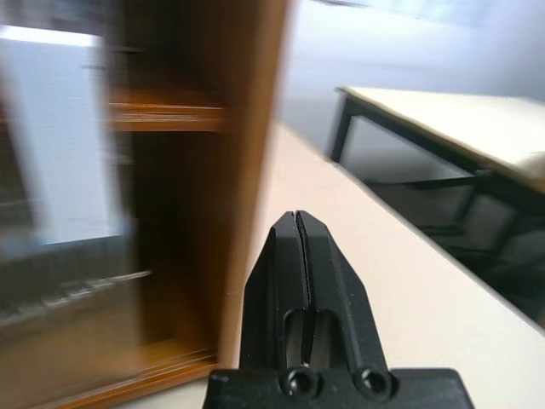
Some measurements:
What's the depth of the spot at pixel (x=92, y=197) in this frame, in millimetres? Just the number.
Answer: 131
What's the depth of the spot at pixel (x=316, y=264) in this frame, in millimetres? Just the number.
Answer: 79
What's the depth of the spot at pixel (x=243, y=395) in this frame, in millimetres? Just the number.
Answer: 59
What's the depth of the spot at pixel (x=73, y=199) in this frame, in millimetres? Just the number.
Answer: 128
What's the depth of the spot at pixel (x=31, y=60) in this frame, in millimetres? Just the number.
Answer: 98
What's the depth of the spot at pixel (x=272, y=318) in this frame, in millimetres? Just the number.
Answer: 70
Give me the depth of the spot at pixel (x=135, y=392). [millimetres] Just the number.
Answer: 201
